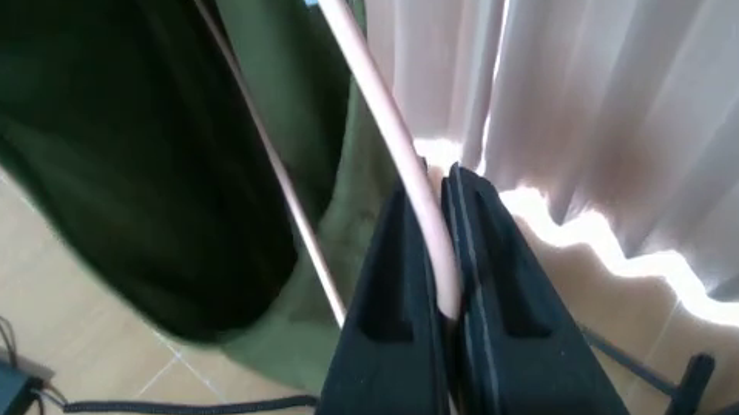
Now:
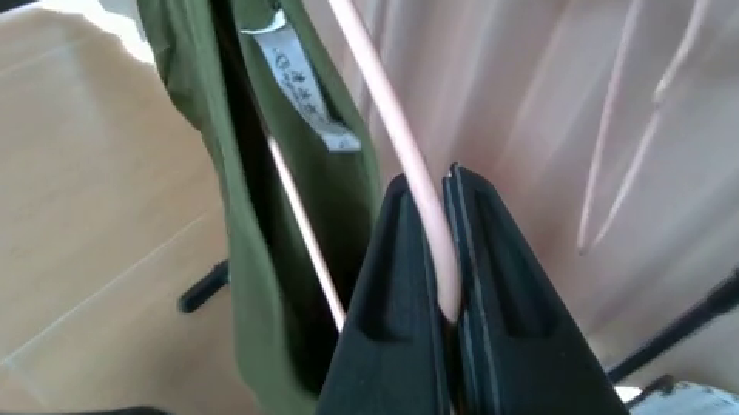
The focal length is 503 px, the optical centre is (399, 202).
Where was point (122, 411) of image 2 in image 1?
[286, 397]
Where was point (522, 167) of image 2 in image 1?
[682, 117]
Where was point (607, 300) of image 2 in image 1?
out of view
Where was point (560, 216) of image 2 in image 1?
[731, 168]
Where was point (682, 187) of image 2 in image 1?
out of view
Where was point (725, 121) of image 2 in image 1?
out of view
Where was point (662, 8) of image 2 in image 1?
out of view
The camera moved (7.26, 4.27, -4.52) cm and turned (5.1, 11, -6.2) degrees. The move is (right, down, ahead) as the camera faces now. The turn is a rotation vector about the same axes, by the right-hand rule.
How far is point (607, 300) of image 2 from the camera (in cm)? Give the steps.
In image 1: out of view, so can't triangulate
Depth by eye ≈ 103.3 cm
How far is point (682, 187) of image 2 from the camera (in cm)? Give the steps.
In image 1: out of view, so can't triangulate
Depth by eye ≈ 76.0 cm
